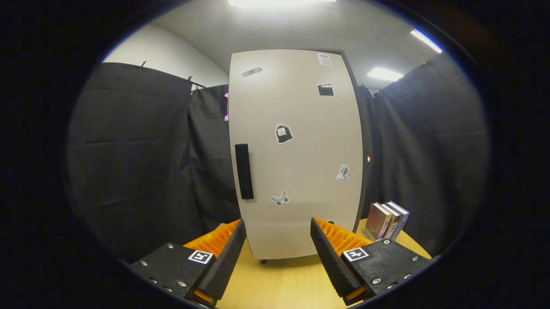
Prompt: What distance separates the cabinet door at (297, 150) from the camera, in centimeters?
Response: 32.8 cm

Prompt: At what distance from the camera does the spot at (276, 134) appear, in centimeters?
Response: 32.6 cm

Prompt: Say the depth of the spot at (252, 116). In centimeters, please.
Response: 32.2 cm

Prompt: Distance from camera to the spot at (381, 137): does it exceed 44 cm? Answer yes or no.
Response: yes

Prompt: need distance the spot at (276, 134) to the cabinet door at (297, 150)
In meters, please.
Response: 0.063 m

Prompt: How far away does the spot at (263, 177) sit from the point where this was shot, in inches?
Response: 13.0 in

